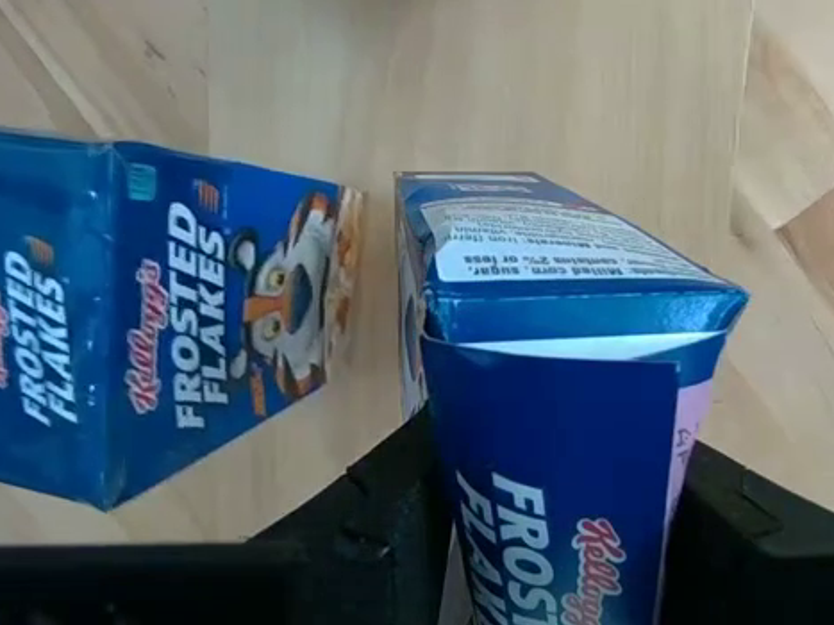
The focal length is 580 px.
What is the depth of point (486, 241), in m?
0.080
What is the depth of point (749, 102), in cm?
23.4
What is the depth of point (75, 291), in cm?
10.8
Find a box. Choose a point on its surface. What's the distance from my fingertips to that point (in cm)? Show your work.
Where the fingertips would meet: pixel (537, 421), depth: about 10.9 cm
Box: pixel (138, 266), depth: about 11.7 cm
Ahead = object depth - fingertip depth = 11.7 - 10.9 = 0.8 cm
Right of the fingertips: about -8.0 cm
Down from the fingertips: about -3.0 cm
Distance = sqrt(ahead^2 + right^2 + down^2) = sqrt(0.8^2 + (-8.0)^2 + (-3.0)^2) = 8.6 cm
